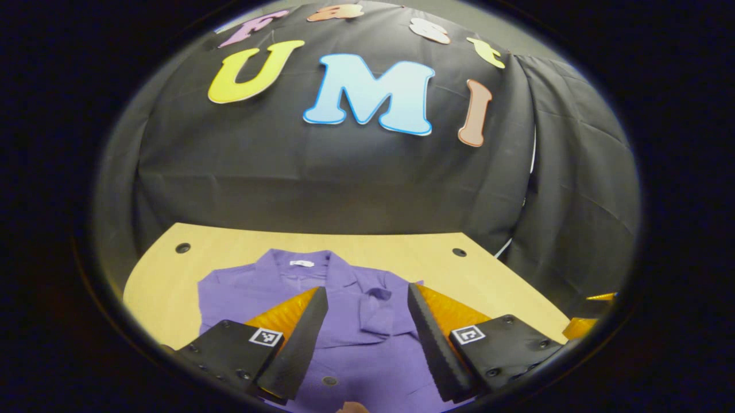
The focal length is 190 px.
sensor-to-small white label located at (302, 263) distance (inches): 16.6
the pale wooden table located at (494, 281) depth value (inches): 15.9
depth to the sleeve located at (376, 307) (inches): 12.0
